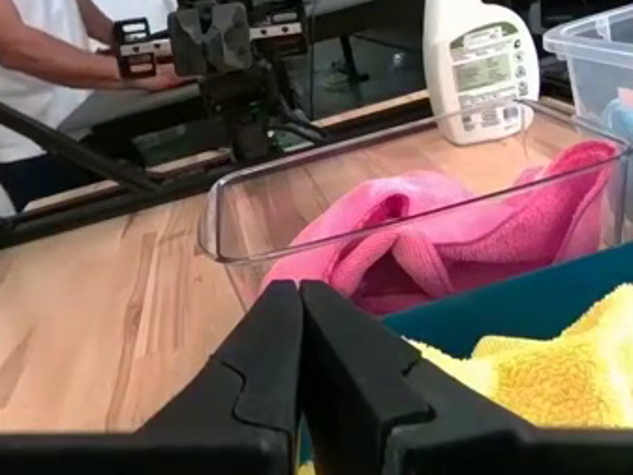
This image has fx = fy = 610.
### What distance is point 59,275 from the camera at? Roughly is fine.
roughly 0.62 meters

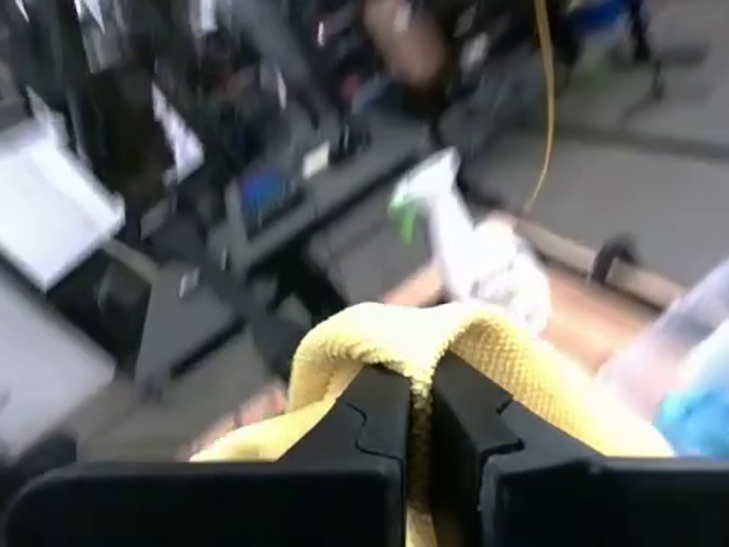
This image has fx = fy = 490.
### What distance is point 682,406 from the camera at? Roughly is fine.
roughly 0.37 meters

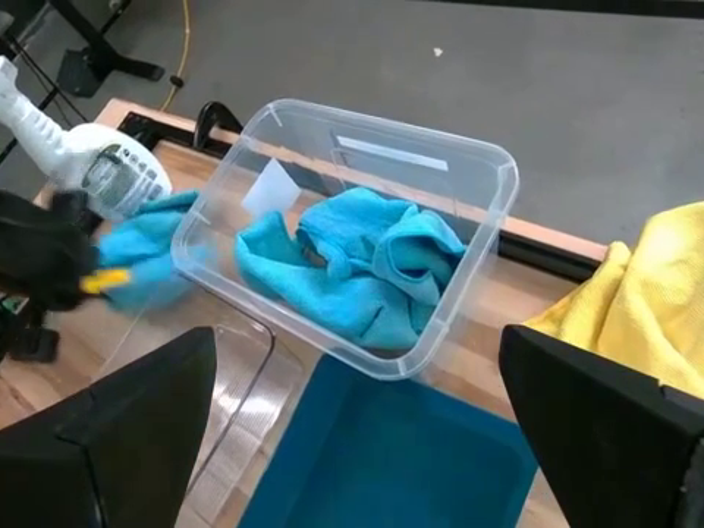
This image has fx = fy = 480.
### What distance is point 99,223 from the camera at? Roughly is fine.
roughly 0.69 meters

